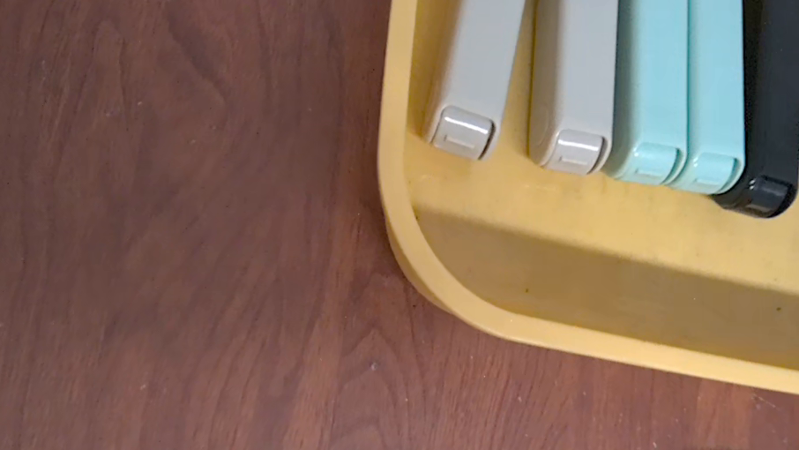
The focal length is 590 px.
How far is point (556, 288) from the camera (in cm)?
26.3
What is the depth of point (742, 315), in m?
0.29
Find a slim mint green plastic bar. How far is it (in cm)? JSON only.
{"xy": [649, 122], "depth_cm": 24.5}
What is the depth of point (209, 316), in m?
0.22
